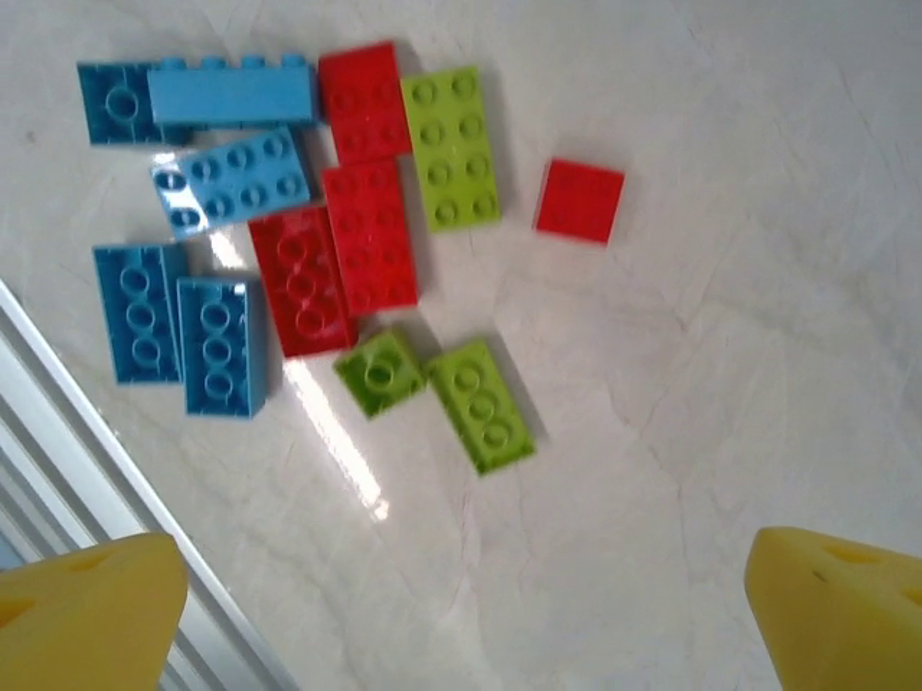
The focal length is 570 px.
Question: If the picture were mirrored horizontally, on which side of the long lime green brick at <442, 101> would the light blue rectangular plastic brick at <222, 310> show up, right or left?
(1) left
(2) right
Answer: 2

Question: If a scanner bar swept this photo starting at its right side, which would it pass over later, the light blue rectangular plastic brick at <222, 310> or the long lime green brick at <442, 101>?
(1) the long lime green brick
(2) the light blue rectangular plastic brick
Answer: 2

